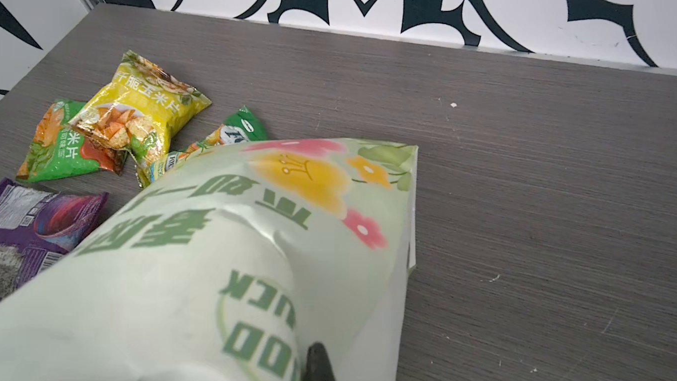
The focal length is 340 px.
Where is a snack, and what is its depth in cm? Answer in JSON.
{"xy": [132, 119], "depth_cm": 41.8}
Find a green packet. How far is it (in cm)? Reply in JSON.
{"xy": [62, 152], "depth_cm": 43.7}
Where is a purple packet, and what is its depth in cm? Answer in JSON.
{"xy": [29, 225], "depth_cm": 37.8}
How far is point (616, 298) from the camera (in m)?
0.298
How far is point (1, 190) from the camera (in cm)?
42.0
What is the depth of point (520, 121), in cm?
41.2
